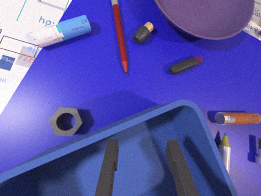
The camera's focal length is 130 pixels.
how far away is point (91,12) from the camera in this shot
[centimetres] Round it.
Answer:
20 centimetres
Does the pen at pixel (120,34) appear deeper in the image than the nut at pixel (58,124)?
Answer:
yep
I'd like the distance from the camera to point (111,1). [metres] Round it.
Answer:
0.20 metres
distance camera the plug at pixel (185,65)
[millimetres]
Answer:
194 millimetres
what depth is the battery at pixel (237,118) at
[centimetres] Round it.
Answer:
19 centimetres
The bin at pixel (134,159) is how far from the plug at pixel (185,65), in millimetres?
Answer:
152 millimetres
